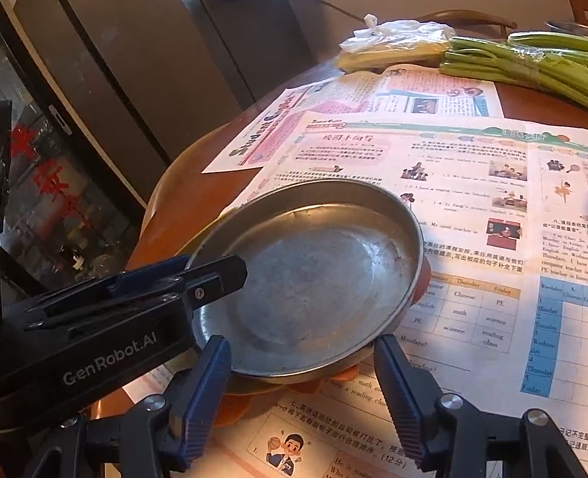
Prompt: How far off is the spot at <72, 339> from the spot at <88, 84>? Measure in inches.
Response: 54.5 inches.

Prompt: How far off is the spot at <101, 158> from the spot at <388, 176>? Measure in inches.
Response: 62.0 inches.

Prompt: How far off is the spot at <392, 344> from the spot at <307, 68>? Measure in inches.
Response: 53.6 inches.

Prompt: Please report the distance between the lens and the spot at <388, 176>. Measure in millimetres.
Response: 259 millimetres.

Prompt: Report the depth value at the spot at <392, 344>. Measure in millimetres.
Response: 104 millimetres.

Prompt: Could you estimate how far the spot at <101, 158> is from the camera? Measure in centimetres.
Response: 134.7 centimetres.

